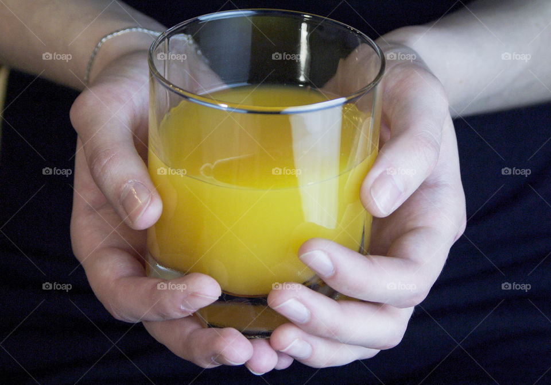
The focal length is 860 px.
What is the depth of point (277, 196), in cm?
23.9
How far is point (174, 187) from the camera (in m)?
0.251
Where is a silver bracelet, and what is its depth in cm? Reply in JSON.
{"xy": [109, 37], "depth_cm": 37.2}
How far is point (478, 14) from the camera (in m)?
0.420
